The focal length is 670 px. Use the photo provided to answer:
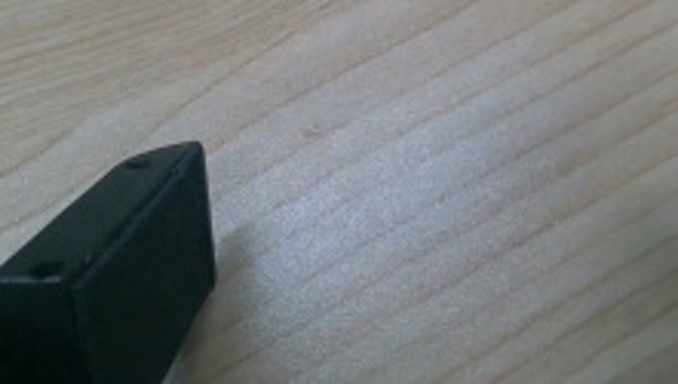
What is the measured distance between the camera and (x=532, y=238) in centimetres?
10.5

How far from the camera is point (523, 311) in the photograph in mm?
100

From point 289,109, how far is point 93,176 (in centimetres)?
3.4

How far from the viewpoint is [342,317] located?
0.335 feet

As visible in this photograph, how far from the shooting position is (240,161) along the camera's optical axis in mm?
114

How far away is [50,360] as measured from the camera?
0.07m

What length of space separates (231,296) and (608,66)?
77 mm

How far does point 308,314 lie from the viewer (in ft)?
0.34

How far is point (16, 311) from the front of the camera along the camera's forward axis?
6.6 cm

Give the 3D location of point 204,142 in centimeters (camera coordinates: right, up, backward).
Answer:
(-2.3, 0.9, -11.6)

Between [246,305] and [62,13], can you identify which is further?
[62,13]

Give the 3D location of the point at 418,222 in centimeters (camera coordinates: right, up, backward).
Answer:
(1.3, -0.5, -10.7)

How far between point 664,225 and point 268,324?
2.54 inches

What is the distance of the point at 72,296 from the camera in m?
0.06

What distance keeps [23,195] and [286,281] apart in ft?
0.15

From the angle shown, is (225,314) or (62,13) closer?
(225,314)

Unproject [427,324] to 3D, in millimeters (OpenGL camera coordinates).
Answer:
(14, -20, -101)

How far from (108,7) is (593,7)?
93 mm

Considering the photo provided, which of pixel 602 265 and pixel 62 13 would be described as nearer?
pixel 602 265

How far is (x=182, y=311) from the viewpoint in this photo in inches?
3.36

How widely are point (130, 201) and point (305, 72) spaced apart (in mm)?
52
